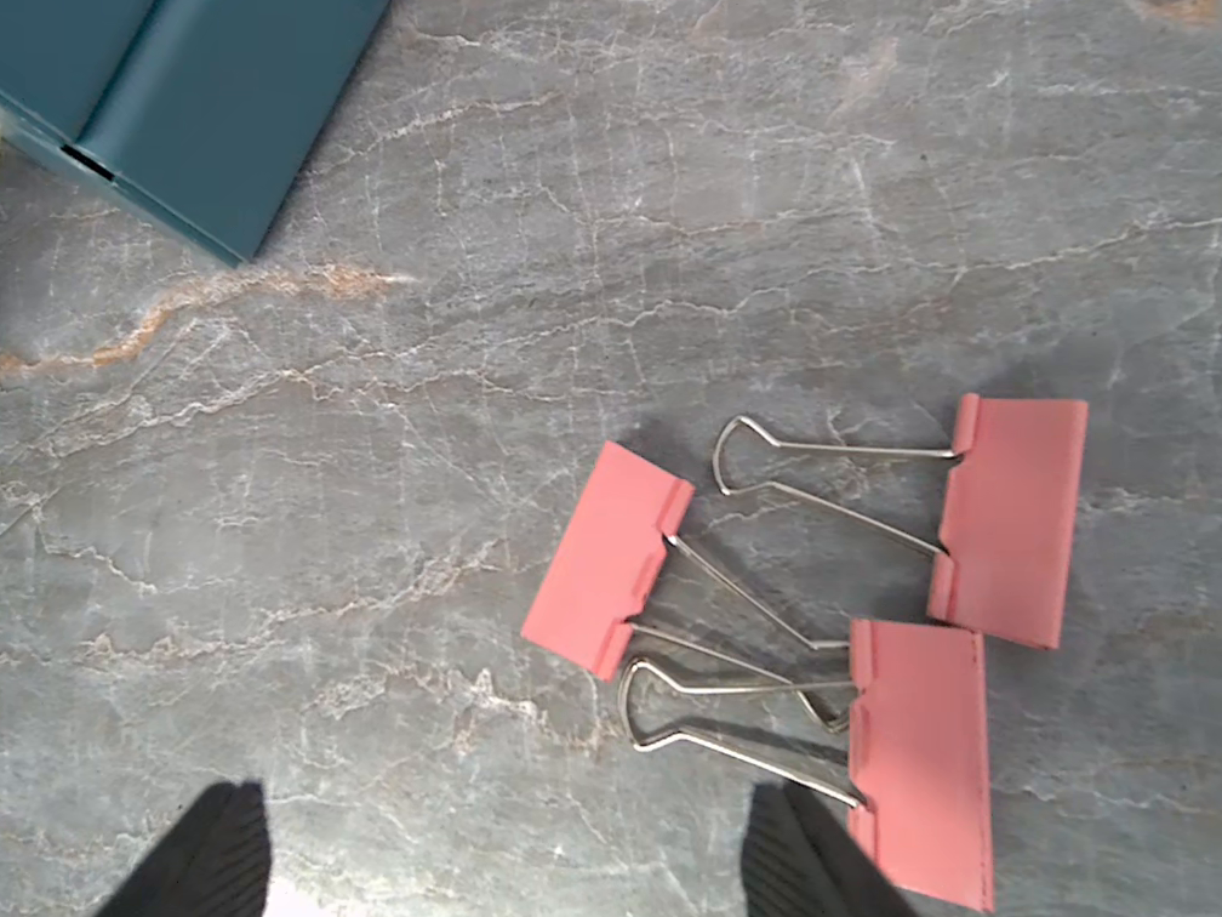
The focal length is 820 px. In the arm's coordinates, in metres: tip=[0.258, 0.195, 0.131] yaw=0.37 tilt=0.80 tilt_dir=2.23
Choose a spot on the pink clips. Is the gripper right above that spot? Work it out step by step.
Pink clips: at (917, 735)
Spot straight below the gripper: (634, 735)
Error right in the picture ≈ 0.063 m
Error up in the picture ≈ 0.004 m
Picture right, in the arm's axes = (cos(yaw), sin(yaw)) = (cos(0.37), sin(0.37)) = (0.932, 0.362)
Picture up, in the arm's axes = (-sin(yaw), cos(yaw)) = (-0.362, 0.932)
Move = error right × picture right + error up × picture up = 0.063 × (0.932, 0.362) + 0.004 × (-0.362, 0.932) = (0.057, 0.027) m
Goal = tip + move = (0.258, 0.195) + (0.057, 0.027) = (0.315, 0.222) m
Length of the move = √(0.057² + 0.027²) = 0.063 m
Lined up (within 0.02 m)? 0.063 ≥ 0.02, so no
